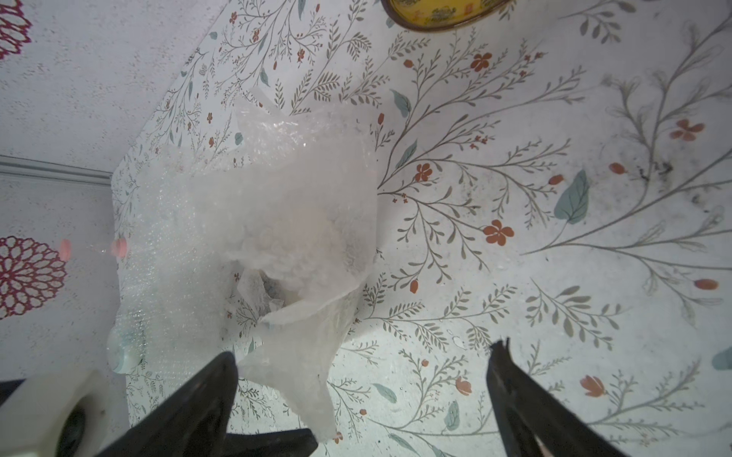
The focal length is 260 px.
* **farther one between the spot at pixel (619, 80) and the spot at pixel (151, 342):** The spot at pixel (151, 342)
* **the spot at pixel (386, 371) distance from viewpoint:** 241 millimetres
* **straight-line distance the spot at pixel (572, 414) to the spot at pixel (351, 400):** 240 millimetres
